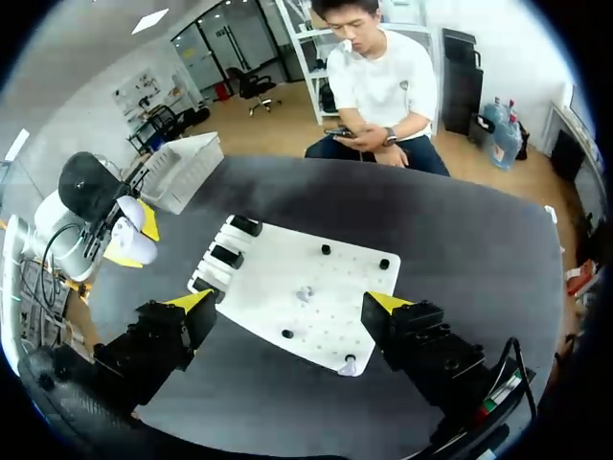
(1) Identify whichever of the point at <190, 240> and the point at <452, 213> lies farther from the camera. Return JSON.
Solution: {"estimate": "point at <190, 240>"}
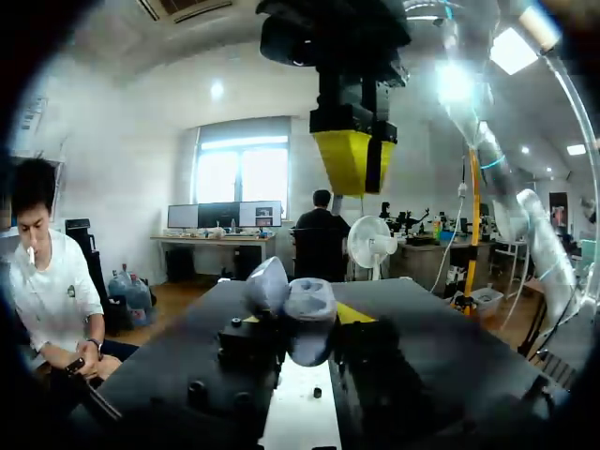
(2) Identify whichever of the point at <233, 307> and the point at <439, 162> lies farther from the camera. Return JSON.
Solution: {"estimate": "point at <439, 162>"}
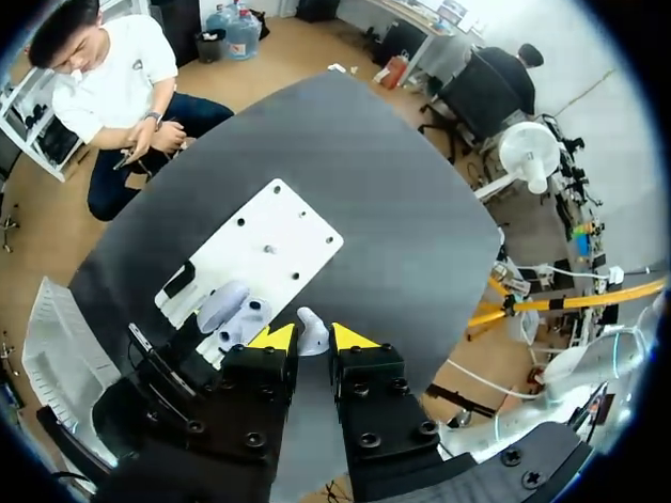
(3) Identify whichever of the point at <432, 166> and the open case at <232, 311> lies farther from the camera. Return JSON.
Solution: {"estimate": "point at <432, 166>"}
